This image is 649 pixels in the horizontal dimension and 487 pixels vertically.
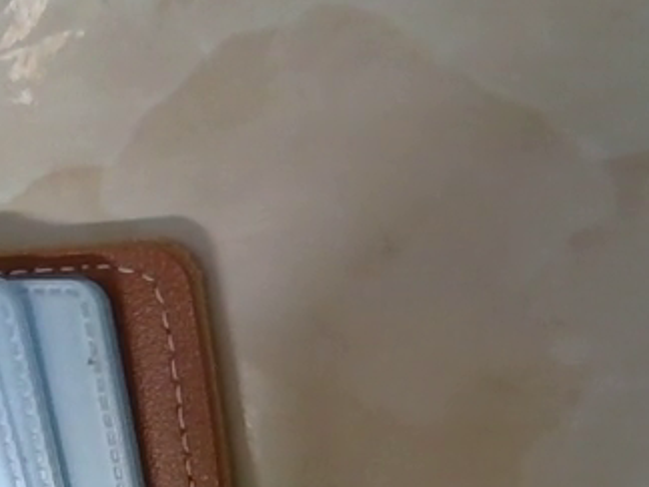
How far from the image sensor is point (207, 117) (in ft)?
0.265

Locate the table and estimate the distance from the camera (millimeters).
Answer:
[545, 217], 74 millimeters

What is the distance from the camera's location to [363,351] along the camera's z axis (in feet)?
0.268

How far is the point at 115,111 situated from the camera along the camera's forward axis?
83 millimetres

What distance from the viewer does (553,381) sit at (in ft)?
0.254

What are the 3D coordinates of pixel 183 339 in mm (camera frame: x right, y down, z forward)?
(-15, 10, 84)

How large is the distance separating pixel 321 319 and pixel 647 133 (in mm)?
35

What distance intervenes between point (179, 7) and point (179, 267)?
0.026 meters

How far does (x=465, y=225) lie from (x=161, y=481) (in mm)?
44

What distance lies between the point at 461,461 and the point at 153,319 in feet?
0.118

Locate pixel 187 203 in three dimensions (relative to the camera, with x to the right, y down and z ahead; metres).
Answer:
(-0.015, -0.004, 0.083)

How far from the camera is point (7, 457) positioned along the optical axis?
0.278 ft

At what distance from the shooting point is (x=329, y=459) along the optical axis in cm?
8.5

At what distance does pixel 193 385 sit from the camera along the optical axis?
0.279 ft

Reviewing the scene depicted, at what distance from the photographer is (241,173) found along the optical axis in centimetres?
8.1
